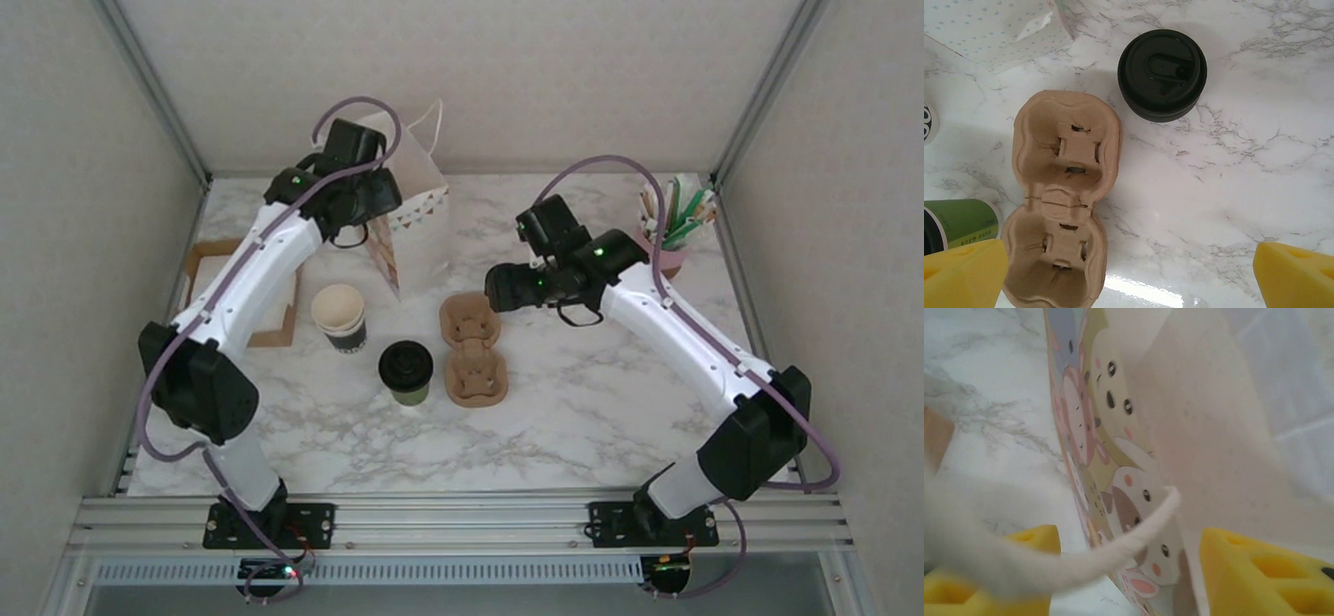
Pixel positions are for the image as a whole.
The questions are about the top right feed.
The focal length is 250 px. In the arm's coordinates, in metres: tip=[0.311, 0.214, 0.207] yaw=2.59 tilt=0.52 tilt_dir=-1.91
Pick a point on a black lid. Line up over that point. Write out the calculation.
Black lid: pixel (1161, 74)
Spot straight below the gripper: (1151, 202)
Offset right in the picture ≈ 0.013 m
Offset up in the picture ≈ 0.126 m
Picture right, in the arm's axes = (cos(yaw), sin(yaw)) = (cos(2.59), sin(2.59)) = (-0.852, 0.524)
Picture up, in the arm's axes = (-sin(yaw), cos(yaw)) = (-0.524, -0.852)
Move = offset right × picture right + offset up × picture up = 0.013 × (-0.852, 0.524) + 0.126 × (-0.524, -0.852) = (-0.077, -0.101) m
Goal = tip + move = (0.311, 0.214) + (-0.077, -0.101) = (0.234, 0.113) m
Distance to move = √((-0.077)² + (-0.101)²) = 0.127 m
Lined up before moving (within 0.02 m)? 0.127 ≥ 0.02, so no
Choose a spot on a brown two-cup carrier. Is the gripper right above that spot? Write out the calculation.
Brown two-cup carrier: pixel (1065, 205)
Spot straight below the gripper: (1151, 202)
Offset right in the picture ≈ -0.079 m
Offset up in the picture ≈ 0.001 m
Picture right, in the arm's axes = (cos(yaw), sin(yaw)) = (cos(2.59), sin(2.59)) = (-0.852, 0.524)
Picture up, in the arm's axes = (-sin(yaw), cos(yaw)) = (-0.524, -0.852)
Move = offset right × picture right + offset up × picture up = -0.079 × (-0.852, 0.524) + 0.001 × (-0.524, -0.852) = (0.067, -0.042) m
Goal = tip + move = (0.311, 0.214) + (0.067, -0.042) = (0.378, 0.172) m
Distance to move = √(0.067² + (-0.042)²) = 0.079 m
Lined up (within 0.02 m)? 0.079 ≥ 0.02, so no
